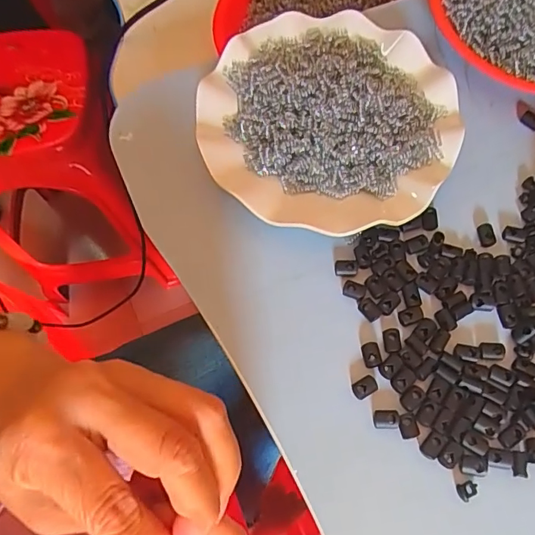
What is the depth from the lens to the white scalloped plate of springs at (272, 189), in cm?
32.7
